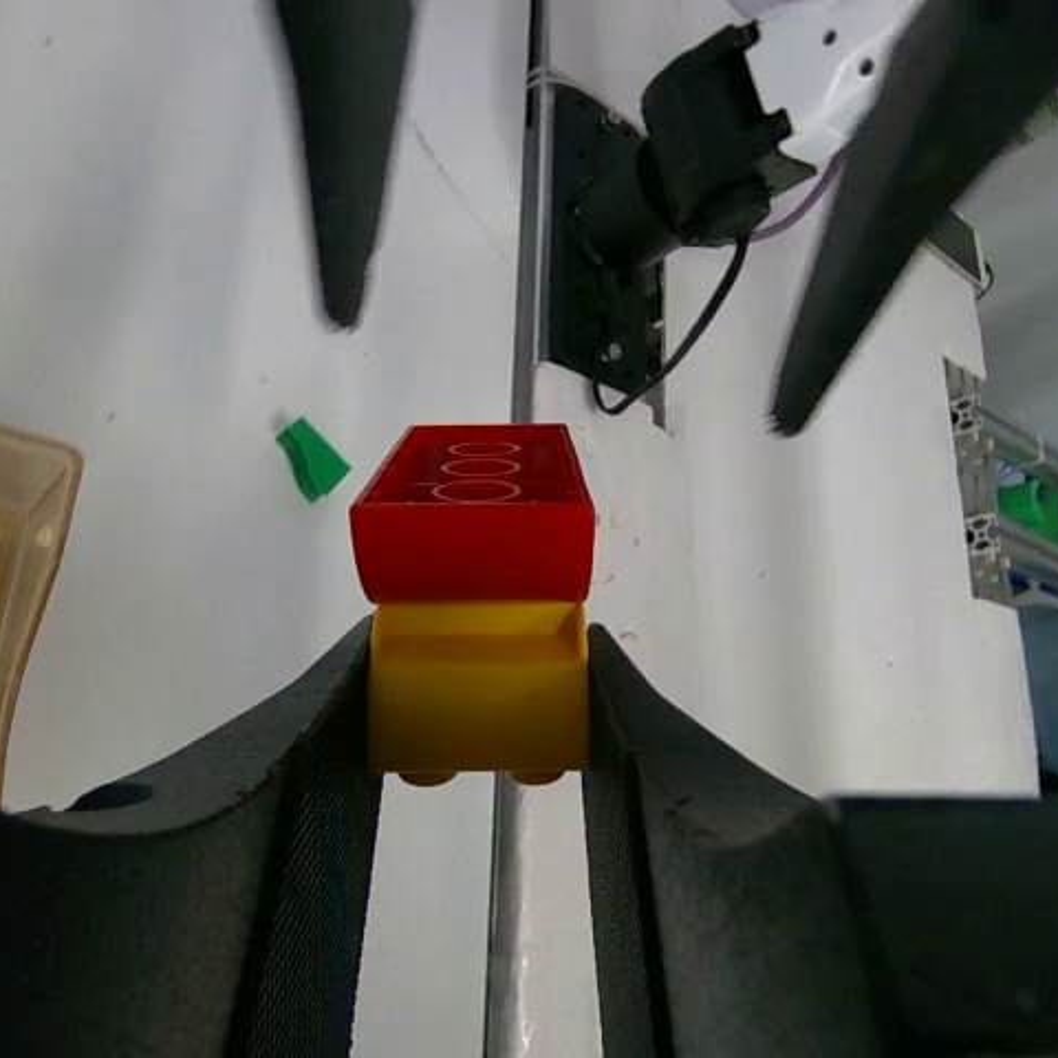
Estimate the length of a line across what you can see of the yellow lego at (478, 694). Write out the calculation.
Actual span ≈ 2.3 cm
Opposite edges: (478, 605), (478, 770)
Span in the image = 770 - 605 = 165 px
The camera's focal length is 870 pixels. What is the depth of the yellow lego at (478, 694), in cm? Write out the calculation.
Distance = focal length * actual span / span in the image = 870 * 2.3 / 165 = 12.1 cm
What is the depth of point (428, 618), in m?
0.120
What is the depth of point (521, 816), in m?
0.415
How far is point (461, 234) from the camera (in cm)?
47.8
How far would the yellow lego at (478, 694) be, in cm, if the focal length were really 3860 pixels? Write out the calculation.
Distance = focal length * actual span / span in the image = 3860 * 2.3 / 165 = 53.8 cm
